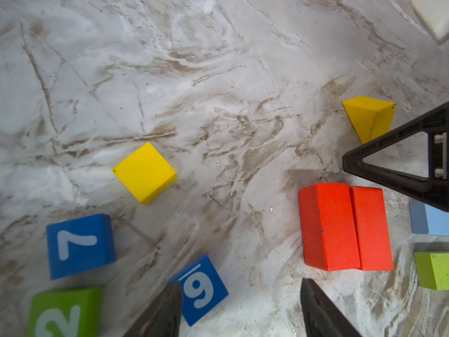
Q1. Reading this photo left to right like a line of text, which comes first, the green cube located at column 64, row 312 or the yellow cube located at column 145, row 172?
A. the green cube
B. the yellow cube
A1. A

Q2. Suppose the picture is spun 180°: on which side of the green cube located at column 64, row 312 does the yellow cube located at column 145, row 172 land, right or left?
A. right
B. left
A2. B

Q3. Where would the blue cube located at column 80, row 241 land, bottom or top, once the image is given a quarter-turn clockwise?
A. top
B. bottom
A3. A

Q4. Which half, bottom or top, does the blue cube located at column 80, row 241 occupy after the frame is given a three-quarter turn anticlockwise?
A. bottom
B. top
A4. B

